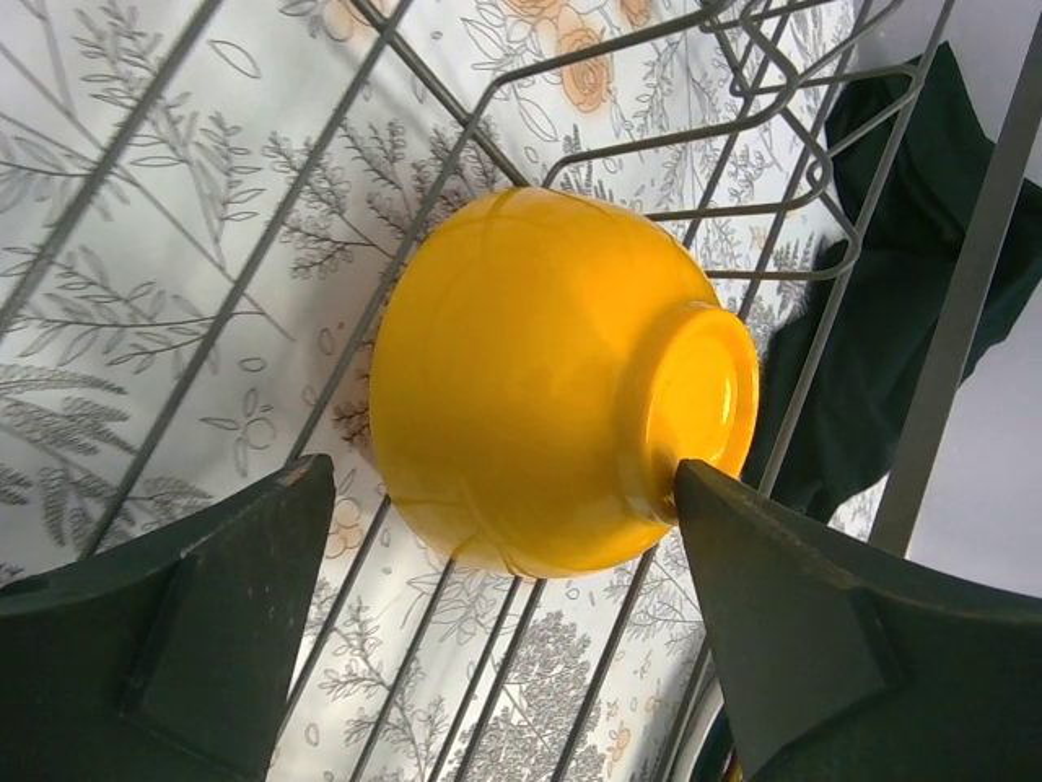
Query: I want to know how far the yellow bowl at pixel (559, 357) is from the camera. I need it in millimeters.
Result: About 125 mm.
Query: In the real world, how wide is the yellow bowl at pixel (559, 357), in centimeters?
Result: About 8.7 cm.
